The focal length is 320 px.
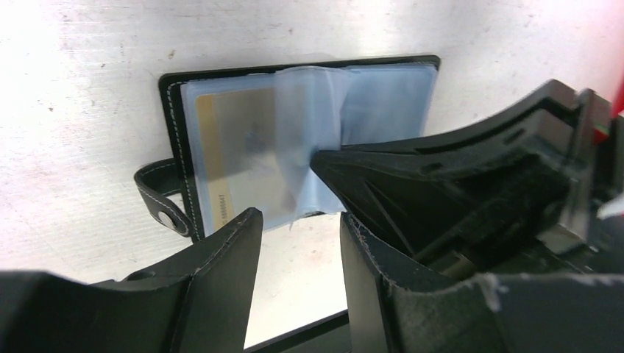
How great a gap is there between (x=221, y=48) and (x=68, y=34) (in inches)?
2.22

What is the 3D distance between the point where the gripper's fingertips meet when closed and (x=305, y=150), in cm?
4.7

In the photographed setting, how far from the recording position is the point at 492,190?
4.27 inches

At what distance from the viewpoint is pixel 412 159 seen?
5.62 inches

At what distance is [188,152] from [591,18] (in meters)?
0.300

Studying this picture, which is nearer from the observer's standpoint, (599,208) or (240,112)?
(599,208)

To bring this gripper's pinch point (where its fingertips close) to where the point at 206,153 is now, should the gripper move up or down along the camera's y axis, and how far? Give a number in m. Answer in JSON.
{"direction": "up", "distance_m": 0.030}

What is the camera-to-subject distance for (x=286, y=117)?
0.544ft

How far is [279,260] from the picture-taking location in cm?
24.1

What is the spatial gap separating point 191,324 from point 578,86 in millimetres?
358

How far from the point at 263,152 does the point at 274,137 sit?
1.0cm

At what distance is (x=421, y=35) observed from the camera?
0.182 metres

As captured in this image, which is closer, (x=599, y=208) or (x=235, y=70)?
(x=599, y=208)

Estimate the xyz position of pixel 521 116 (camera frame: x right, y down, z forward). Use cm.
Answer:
(7.9, -2.4, 11.8)

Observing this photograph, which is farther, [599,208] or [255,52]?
[255,52]

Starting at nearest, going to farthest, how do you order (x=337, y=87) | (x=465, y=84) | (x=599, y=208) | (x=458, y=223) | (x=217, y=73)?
(x=599, y=208)
(x=458, y=223)
(x=217, y=73)
(x=337, y=87)
(x=465, y=84)

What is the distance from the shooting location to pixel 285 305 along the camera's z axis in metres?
0.280

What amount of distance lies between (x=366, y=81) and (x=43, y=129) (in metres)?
0.152

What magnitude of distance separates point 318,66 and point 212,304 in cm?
12.4

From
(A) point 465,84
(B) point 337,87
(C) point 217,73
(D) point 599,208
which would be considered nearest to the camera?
(D) point 599,208

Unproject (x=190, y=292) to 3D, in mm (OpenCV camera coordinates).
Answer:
(-25, 23, 65)

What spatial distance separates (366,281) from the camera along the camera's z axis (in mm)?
75

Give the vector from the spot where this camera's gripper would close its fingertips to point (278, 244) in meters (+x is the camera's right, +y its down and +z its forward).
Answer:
(-0.018, 0.029, 0.082)

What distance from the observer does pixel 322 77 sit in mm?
161

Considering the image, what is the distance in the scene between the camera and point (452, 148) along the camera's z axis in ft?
0.466

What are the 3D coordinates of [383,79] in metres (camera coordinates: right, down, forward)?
(0.041, -0.056, 0.178)

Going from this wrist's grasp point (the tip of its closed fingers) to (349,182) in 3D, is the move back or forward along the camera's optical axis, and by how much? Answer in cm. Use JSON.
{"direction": "forward", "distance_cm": 2.2}
